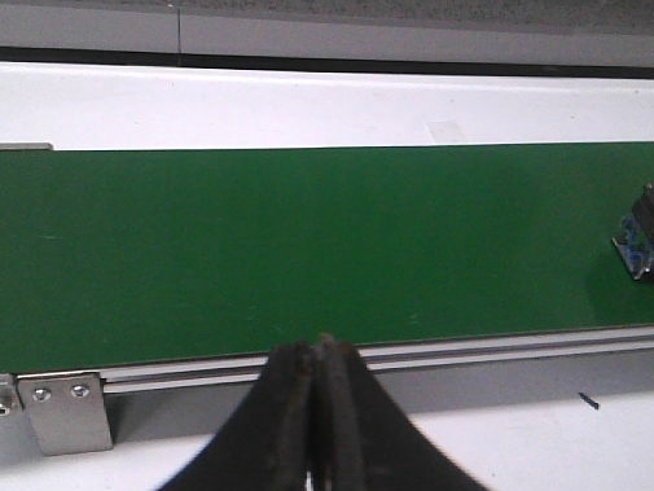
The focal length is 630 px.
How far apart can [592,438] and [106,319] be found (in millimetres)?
274

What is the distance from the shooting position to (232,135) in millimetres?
511

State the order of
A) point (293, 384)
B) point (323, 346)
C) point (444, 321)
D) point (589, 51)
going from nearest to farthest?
point (293, 384), point (323, 346), point (444, 321), point (589, 51)

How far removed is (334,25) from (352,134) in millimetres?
108

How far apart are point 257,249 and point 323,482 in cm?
24.9

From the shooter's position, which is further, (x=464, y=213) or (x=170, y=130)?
(x=170, y=130)

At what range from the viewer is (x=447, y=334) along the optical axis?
316mm

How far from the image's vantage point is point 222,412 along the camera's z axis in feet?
1.14

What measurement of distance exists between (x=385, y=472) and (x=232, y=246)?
0.892 ft

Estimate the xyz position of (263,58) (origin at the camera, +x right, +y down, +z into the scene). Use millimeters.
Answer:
(-59, -172, 584)

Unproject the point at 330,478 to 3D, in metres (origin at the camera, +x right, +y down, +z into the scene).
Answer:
(0.000, 0.031, 0.085)

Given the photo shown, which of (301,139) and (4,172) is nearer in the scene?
(4,172)

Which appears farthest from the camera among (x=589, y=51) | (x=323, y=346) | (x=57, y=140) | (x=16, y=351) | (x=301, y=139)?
(x=589, y=51)

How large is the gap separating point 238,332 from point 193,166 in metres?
0.12

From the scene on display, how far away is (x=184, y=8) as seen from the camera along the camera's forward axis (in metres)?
0.53

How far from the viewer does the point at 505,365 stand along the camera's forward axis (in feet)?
1.30

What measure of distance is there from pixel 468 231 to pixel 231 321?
15.1 centimetres

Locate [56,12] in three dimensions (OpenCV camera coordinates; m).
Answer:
(-0.222, -0.191, 0.518)

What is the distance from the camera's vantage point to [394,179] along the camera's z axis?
39.4cm

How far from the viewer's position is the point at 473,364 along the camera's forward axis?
1.092 feet

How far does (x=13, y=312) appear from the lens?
290mm

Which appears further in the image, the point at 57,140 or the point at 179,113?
the point at 179,113

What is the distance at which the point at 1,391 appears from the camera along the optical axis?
0.27 m
